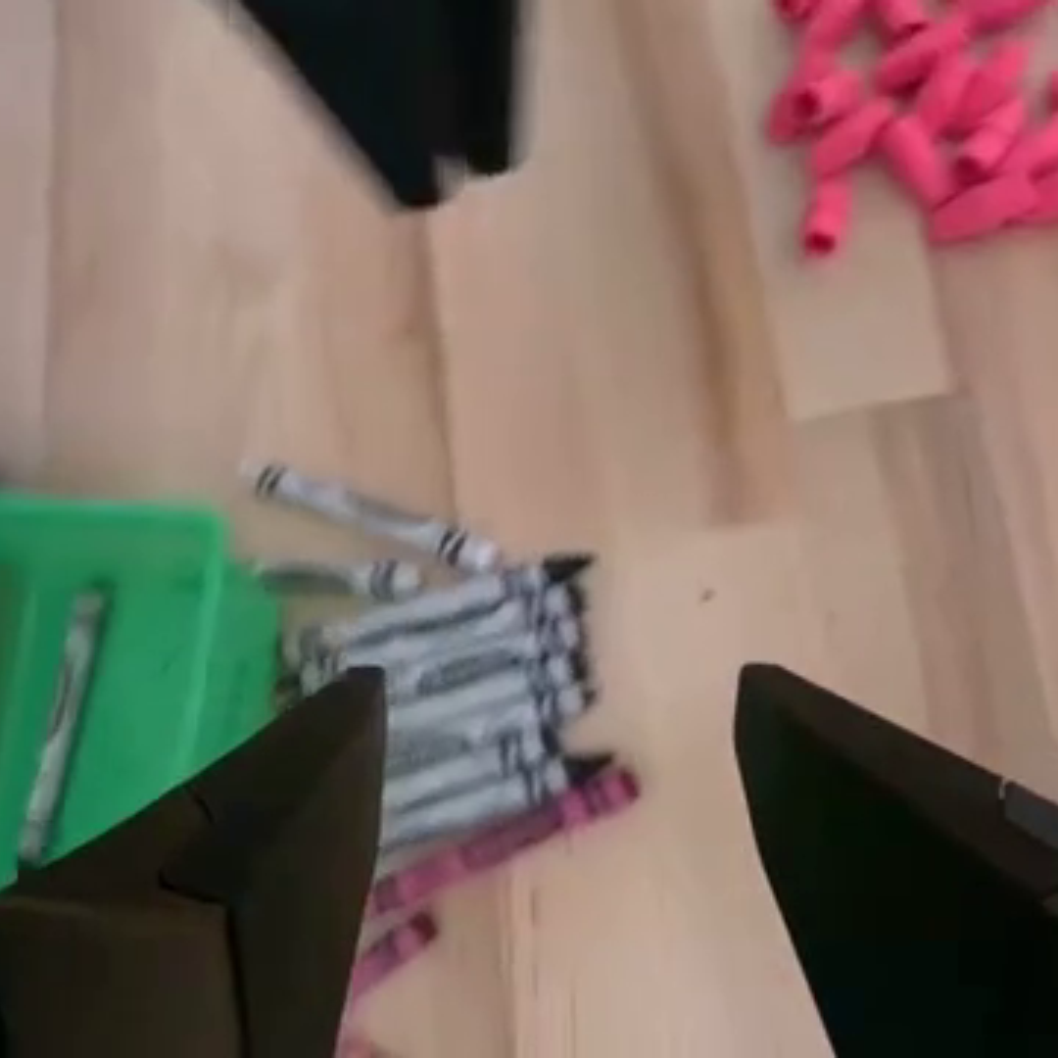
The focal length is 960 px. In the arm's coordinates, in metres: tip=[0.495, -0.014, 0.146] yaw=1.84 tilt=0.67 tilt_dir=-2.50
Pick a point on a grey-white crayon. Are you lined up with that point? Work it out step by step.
Grey-white crayon: pixel (315, 495)
Going straight down, the gripper lands at: (678, 750)
Offset right in the picture ≈ -0.101 m
Offset up in the picture ≈ 0.074 m
Picture right, in the arm's axes = (cos(yaw), sin(yaw)) = (cos(1.84), sin(1.84)) = (-0.266, 0.964)
Picture up, in the arm's axes = (-sin(yaw), cos(yaw)) = (-0.964, -0.266)
Move = offset right × picture right + offset up × picture up = -0.101 × (-0.266, 0.964) + 0.074 × (-0.964, -0.266) = (-0.044, -0.117) m
Goal = tip + move = (0.495, -0.014) + (-0.044, -0.117) = (0.451, -0.131) m
Distance to move = √((-0.044)² + (-0.117)²) = 0.125 m
Lined up (within 0.02 m)? 0.125 ≥ 0.02, so no
